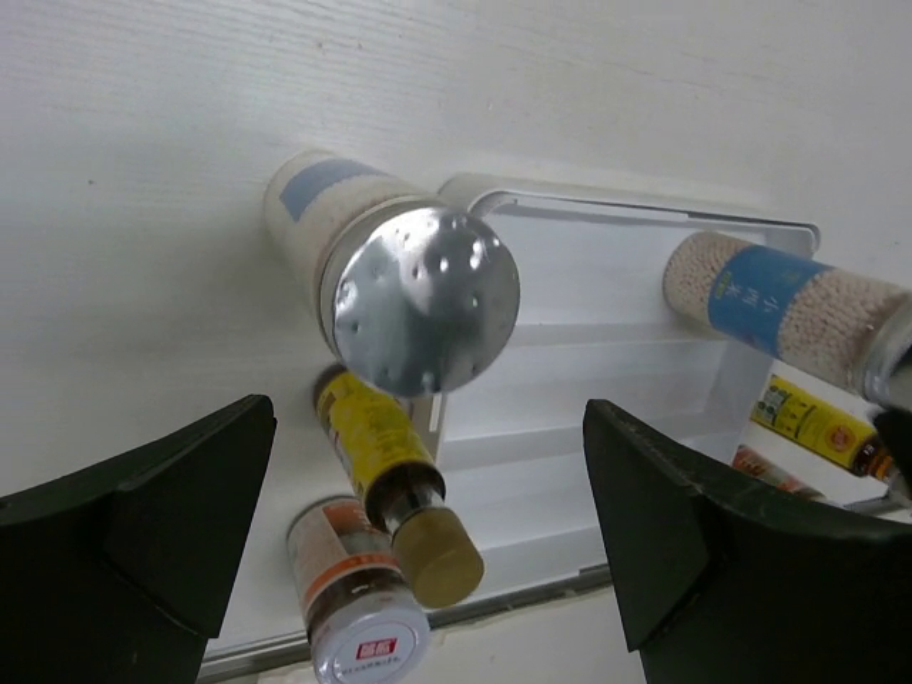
Along the approach vector, what's the offset from the TCP to the white tray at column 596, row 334? I need it in inches.
Answer: About 6.5 in
Operator question: is the white tray to the gripper's left in this view?
Answer: No
